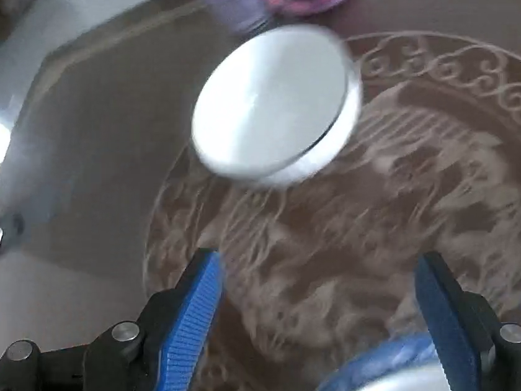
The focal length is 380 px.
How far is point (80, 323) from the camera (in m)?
0.299
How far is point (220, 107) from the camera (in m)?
0.269
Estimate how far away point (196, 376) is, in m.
0.237
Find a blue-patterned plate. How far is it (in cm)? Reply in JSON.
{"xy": [399, 355], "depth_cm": 15.9}
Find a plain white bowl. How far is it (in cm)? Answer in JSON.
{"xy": [279, 108], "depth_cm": 27.8}
